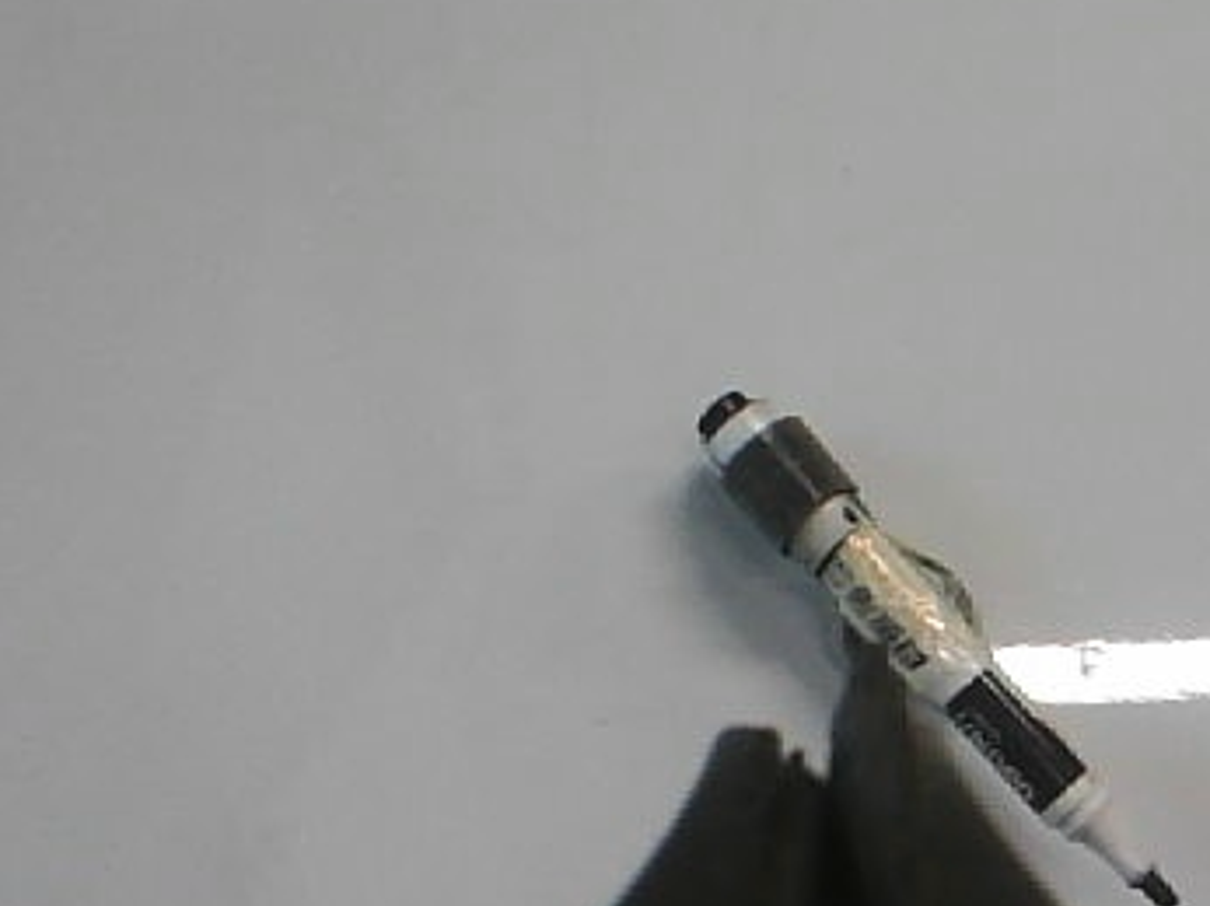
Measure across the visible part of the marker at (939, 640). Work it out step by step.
Actual size ~ 13.6 cm
Edges: (714, 403), (1174, 889)
Size in pixels = sqrt((1174 - 714)**2 + (889 - 403)**2) = 669 px
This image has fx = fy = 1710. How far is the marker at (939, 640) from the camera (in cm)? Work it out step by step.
Distance = focal length * actual size / size in pixels = 1710 * 13.6 / 669 = 34.8 cm
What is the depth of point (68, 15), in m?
0.400
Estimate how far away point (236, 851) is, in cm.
36.2
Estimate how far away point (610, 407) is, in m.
0.382
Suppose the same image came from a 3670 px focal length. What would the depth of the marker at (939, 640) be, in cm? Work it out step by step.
Distance = focal length * actual size / size in pixels = 3670 * 13.6 / 669 = 74.6 cm
